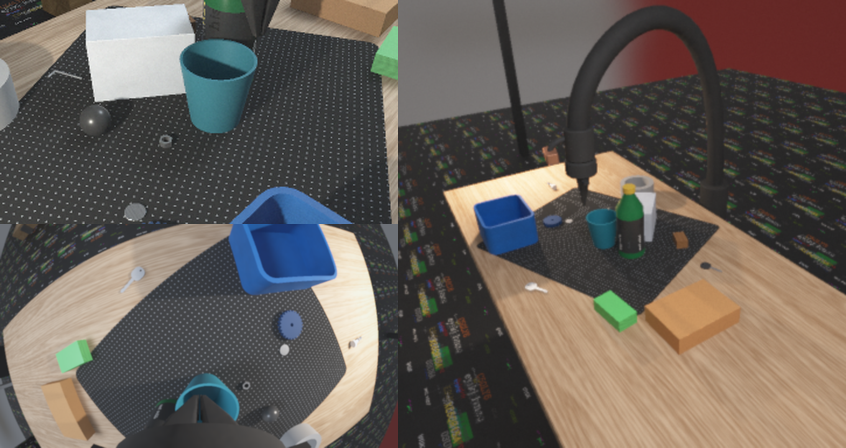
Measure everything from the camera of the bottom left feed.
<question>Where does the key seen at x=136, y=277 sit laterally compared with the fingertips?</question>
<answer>left by 11 cm</answer>
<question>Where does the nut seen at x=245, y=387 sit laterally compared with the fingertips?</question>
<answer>right by 8 cm</answer>
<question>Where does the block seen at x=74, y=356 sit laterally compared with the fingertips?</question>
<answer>left by 24 cm</answer>
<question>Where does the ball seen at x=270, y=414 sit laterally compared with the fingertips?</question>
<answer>right by 13 cm</answer>
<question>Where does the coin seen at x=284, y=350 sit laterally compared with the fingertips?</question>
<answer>right by 16 cm</answer>
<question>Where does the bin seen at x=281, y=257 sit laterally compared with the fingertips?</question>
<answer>right by 16 cm</answer>
